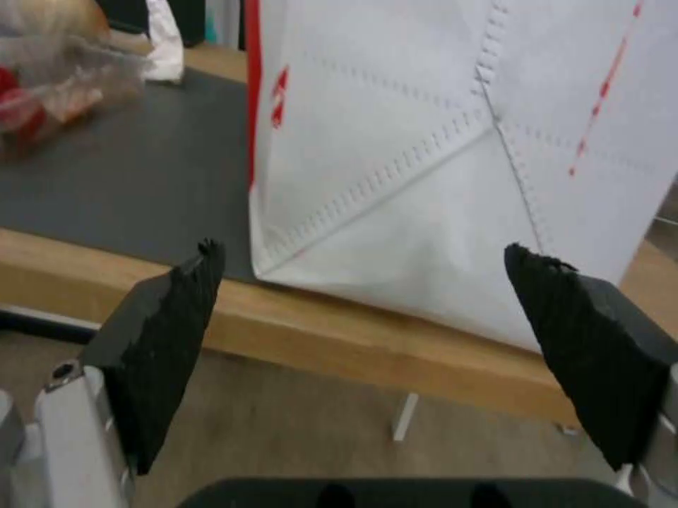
Between point (364, 130) and point (292, 430), the one lying at greater depth is point (292, 430).
Looking at point (19, 136) and point (465, 246), the camera sits closer to point (465, 246).
Point (531, 133) appears at a camera distance of sixteen centimetres.
